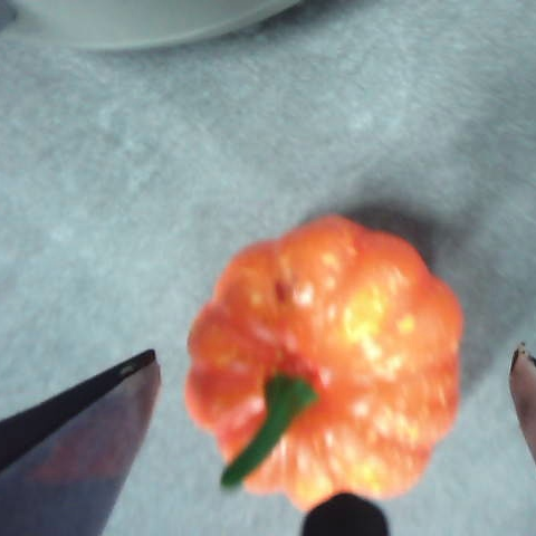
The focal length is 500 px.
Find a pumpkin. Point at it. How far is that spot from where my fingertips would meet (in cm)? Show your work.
Where the fingertips would meet: pixel (336, 363), depth ≈ 13.4 cm
Pumpkin: pixel (326, 357), depth ≈ 13.2 cm
Ahead = object depth − fingertip depth = 13.2 − 13.4 = -0.2 cm
Right of the fingertips ≈ -0.3 cm
Down from the fingertips ≈ -0.2 cm
Straight-line distance = √(ahead² + right² + down²) = √((-0.2)² + (-0.3)² + (-0.2)²) = 0.4 cm
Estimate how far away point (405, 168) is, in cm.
17.5
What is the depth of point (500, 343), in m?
0.18
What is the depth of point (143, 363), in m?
0.12
